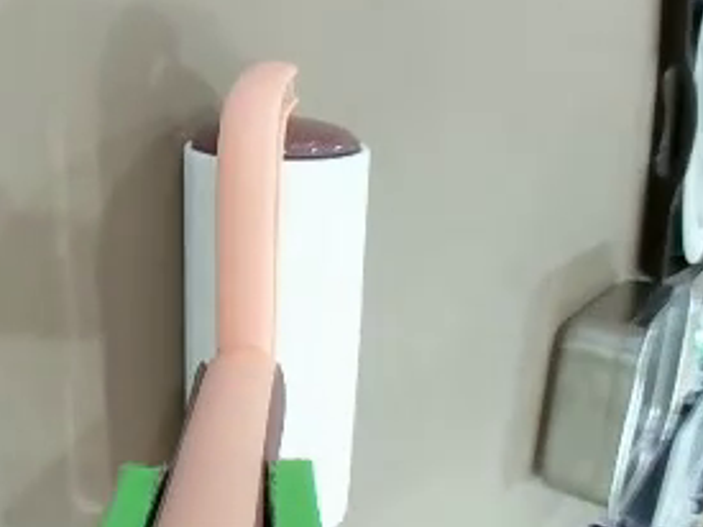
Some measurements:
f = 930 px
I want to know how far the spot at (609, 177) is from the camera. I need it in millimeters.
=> 600 mm.
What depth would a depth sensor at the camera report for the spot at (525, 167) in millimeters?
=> 452 mm.
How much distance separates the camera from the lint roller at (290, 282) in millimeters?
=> 204 mm.
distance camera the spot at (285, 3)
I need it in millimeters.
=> 256 mm.
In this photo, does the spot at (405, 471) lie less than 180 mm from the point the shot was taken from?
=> No.
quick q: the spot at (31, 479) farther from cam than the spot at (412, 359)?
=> No.
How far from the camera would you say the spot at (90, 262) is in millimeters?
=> 210 mm.
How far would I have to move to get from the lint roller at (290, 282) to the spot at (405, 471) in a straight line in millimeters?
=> 210 mm.
